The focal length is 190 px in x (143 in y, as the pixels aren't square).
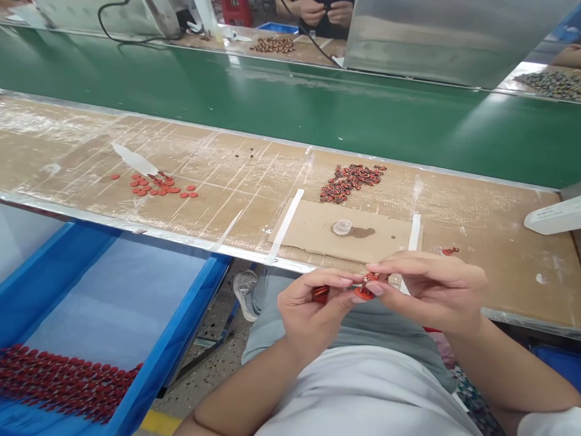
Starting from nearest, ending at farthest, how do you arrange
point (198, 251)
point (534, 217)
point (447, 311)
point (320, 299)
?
point (447, 311) → point (320, 299) → point (534, 217) → point (198, 251)

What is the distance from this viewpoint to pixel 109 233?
691 millimetres

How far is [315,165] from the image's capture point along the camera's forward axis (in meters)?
0.491

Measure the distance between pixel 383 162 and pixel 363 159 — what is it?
0.055 metres

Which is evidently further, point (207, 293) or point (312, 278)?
point (207, 293)

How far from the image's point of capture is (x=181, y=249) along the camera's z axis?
65.1 cm

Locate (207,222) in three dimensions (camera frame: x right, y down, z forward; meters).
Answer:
(-0.175, 0.012, 0.428)

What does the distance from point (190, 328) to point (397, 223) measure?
2.067 ft

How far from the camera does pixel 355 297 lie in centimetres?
16.3

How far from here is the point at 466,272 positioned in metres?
0.136

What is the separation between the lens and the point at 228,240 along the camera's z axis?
40.2 centimetres

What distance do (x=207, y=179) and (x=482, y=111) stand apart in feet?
3.292

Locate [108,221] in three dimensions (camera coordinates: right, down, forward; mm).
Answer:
(-391, 11, 456)

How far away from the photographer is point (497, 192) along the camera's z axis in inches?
16.71

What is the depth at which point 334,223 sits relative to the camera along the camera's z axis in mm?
390

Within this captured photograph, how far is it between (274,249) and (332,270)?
205mm

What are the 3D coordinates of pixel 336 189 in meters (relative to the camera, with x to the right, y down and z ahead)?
(0.109, -0.090, 0.442)

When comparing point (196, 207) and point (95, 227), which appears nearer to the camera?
point (196, 207)

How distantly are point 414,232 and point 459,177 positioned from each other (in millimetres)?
259

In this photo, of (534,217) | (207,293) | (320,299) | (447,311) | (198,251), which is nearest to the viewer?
(447,311)

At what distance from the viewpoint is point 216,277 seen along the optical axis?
0.579 metres

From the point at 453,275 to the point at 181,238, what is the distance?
1.486ft

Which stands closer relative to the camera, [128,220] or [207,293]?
[128,220]
